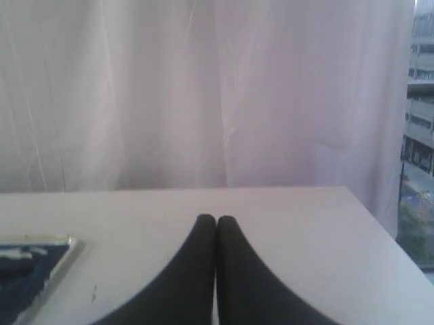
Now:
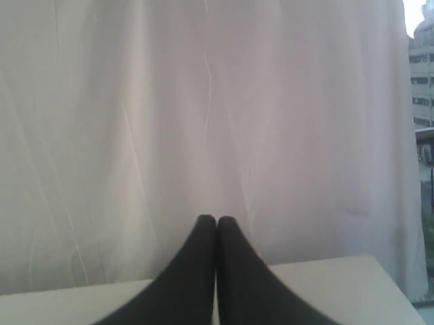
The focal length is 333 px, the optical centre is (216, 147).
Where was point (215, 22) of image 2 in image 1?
out of view
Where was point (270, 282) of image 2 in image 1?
on the gripper
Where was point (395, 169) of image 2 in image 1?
[381, 103]
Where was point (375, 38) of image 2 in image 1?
out of view
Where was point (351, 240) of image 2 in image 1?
[326, 176]
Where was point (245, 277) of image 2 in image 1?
on the gripper
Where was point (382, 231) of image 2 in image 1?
[358, 169]
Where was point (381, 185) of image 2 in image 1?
[364, 120]
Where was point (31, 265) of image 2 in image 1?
out of view
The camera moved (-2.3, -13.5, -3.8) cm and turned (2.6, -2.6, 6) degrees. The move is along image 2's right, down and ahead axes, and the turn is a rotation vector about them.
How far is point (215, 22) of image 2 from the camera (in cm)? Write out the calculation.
Match in image 1: out of view, so can't triangulate
Estimated depth ~ 58.8 cm
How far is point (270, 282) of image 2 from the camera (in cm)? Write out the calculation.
Match in image 1: it moves with the camera, so can't triangulate
Estimated depth ~ 6.9 cm
